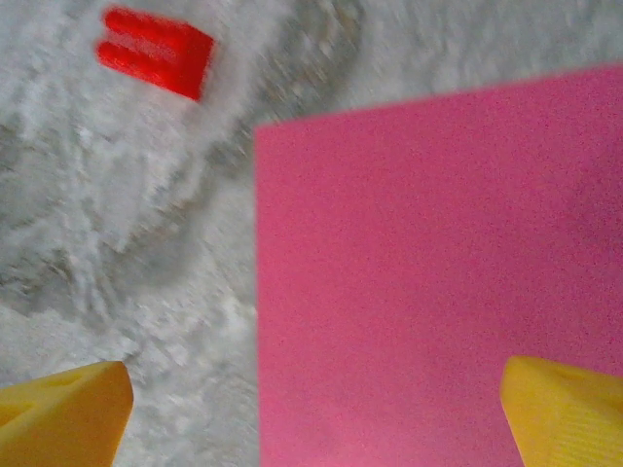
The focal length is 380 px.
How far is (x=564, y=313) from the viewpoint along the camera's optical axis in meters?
0.119

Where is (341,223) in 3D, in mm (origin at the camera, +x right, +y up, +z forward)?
(12, 4, 157)

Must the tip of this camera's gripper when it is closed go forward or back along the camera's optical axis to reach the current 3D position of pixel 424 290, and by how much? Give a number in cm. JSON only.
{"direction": "forward", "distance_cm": 4.7}

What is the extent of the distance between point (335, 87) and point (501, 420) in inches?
5.48

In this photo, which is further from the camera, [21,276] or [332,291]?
[21,276]

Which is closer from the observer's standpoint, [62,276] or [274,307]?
[274,307]

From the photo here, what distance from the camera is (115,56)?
0.632ft

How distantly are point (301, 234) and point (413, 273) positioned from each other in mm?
51

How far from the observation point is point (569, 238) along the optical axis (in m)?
0.118

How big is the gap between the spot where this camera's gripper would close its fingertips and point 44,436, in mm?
55

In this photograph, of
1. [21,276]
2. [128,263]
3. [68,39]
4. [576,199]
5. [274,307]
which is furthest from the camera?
[21,276]

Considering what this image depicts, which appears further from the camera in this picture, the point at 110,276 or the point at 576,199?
the point at 110,276

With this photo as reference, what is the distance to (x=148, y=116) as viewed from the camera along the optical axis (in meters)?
0.214

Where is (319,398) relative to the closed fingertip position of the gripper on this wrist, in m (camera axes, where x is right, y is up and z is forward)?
(0.002, -0.035, 0.070)

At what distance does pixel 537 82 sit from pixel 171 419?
232mm

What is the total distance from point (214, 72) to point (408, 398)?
173mm

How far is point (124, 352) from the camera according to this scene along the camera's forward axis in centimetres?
22.9

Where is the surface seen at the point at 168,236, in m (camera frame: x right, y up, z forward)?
(-0.079, -0.002, 0.207)

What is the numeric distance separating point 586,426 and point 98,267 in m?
0.254

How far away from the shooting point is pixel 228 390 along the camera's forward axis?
18.8cm

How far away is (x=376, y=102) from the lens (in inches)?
5.85

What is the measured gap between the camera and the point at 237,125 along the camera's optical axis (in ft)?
0.601

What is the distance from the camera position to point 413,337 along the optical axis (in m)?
0.143

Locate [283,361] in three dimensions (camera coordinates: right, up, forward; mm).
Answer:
(-13, -58, 172)

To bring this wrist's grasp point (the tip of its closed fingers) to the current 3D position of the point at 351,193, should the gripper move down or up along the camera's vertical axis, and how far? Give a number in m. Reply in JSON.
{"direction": "up", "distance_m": 0.052}

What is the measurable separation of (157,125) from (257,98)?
7.0 centimetres

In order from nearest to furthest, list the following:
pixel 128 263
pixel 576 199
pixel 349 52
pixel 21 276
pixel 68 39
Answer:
pixel 576 199, pixel 349 52, pixel 128 263, pixel 68 39, pixel 21 276
